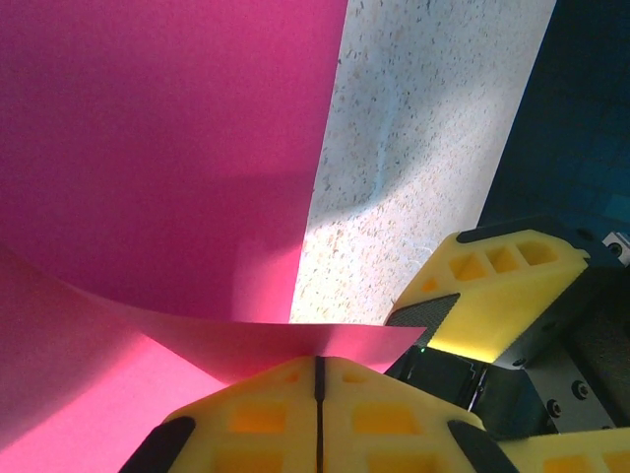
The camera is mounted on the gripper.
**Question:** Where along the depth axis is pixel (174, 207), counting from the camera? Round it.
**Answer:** Roughly 8 centimetres.

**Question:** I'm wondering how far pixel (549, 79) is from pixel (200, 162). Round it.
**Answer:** Roughly 55 centimetres.

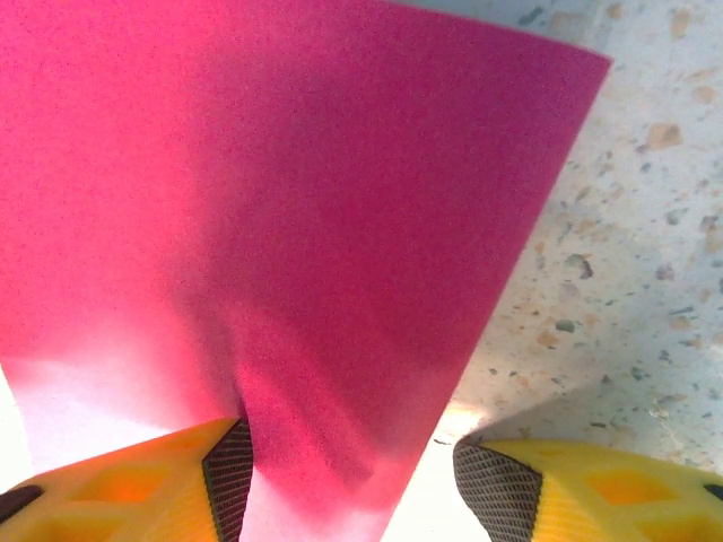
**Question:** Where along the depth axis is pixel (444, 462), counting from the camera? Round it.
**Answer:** Roughly 9 centimetres.

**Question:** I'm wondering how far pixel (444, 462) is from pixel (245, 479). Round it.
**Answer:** Roughly 4 centimetres.

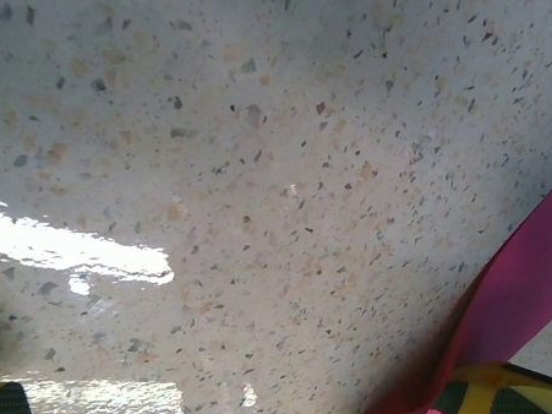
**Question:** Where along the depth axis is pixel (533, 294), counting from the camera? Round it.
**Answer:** Roughly 25 centimetres.

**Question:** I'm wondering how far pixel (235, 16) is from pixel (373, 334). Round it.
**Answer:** Roughly 13 centimetres.

